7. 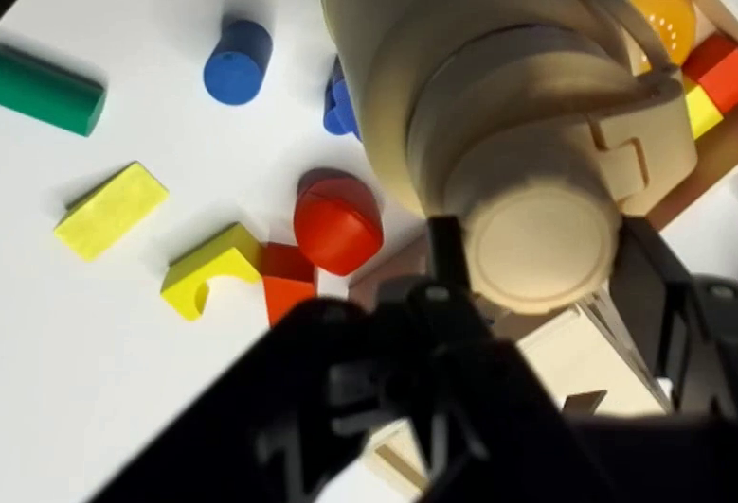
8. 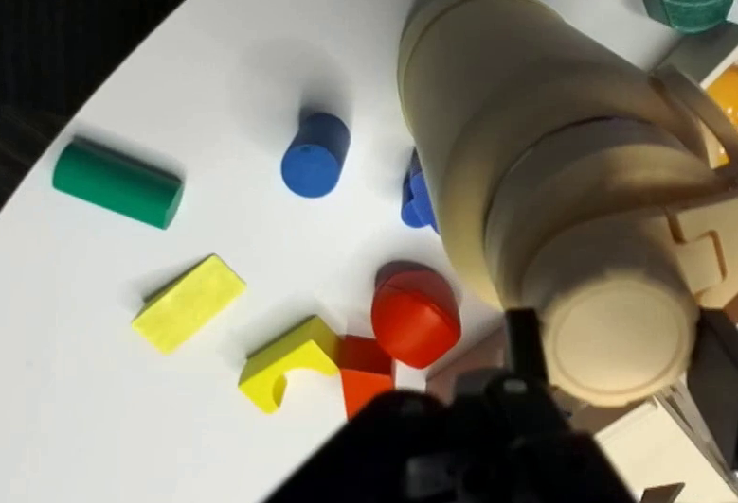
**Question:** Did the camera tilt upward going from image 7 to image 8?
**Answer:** yes

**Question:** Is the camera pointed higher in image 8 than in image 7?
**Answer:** yes

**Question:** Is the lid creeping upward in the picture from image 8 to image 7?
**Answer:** yes

